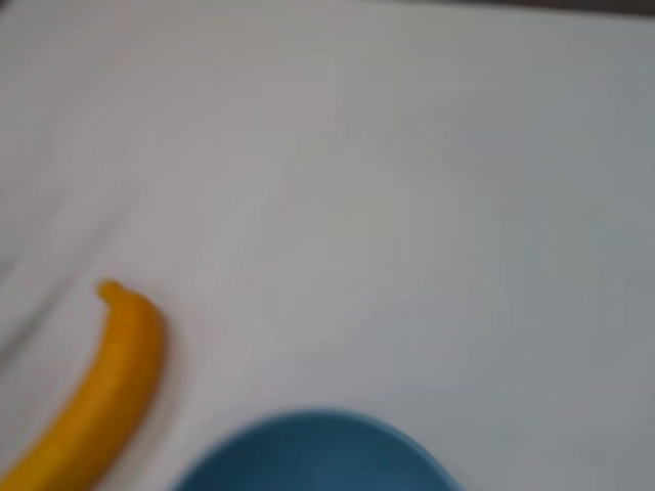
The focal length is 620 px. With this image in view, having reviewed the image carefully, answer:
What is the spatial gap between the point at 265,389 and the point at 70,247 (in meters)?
0.215

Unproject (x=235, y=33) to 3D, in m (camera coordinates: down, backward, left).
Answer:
(-0.192, -0.559, 0.088)

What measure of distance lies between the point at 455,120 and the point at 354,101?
0.269 feet

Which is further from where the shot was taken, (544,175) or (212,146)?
(212,146)

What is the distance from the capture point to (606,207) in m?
0.355

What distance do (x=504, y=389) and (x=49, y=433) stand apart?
24.4 cm

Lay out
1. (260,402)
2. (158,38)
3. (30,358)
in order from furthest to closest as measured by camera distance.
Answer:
(158,38) → (30,358) → (260,402)

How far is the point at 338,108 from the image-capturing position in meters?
0.466

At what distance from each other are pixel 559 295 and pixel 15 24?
0.662 meters

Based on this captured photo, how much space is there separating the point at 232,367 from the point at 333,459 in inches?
4.01

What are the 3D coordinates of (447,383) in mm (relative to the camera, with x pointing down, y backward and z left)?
(72, -329, -60)

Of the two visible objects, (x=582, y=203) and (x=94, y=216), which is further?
(x=94, y=216)

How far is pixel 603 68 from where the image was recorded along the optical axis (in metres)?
0.408

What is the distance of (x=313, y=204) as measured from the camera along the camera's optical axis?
0.423 meters

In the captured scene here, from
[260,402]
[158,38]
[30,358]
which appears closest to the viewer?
[260,402]

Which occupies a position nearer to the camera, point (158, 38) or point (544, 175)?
point (544, 175)

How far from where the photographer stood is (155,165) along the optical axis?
1.630ft

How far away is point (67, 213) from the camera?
499mm

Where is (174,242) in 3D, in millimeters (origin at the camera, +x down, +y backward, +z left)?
(-3, -445, 115)

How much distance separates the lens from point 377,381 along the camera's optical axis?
342mm

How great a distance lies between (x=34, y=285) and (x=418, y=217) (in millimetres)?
291

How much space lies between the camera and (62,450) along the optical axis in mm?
331

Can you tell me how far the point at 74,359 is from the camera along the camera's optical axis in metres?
0.417
